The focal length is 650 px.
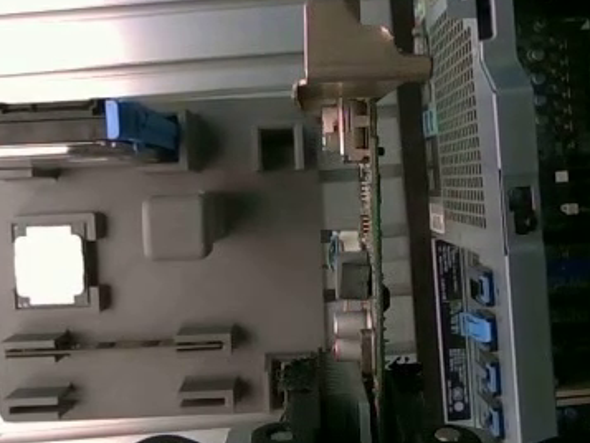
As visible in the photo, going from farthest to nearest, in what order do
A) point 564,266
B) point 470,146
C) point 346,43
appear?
1. point 564,266
2. point 470,146
3. point 346,43

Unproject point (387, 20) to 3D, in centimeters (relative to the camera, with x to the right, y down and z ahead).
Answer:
(6.1, -13.3, 42.3)

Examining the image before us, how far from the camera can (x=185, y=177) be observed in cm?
42.9

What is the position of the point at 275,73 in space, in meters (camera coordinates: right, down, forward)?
(-0.013, -0.098, 0.429)

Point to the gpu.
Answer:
[362,242]

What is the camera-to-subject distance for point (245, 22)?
0.43 meters

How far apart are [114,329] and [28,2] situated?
0.23 m

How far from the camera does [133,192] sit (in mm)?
430

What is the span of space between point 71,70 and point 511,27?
0.29 m

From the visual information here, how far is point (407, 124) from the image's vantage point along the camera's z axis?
0.41 metres

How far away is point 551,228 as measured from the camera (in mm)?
412

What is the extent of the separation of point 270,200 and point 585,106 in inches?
8.36

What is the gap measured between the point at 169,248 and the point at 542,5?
0.28 m

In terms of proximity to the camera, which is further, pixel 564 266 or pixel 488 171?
pixel 564 266

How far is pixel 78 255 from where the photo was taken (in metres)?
0.42

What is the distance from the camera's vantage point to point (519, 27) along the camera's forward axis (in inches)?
15.97

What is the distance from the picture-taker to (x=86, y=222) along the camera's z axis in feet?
1.38

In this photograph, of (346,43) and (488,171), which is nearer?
(346,43)
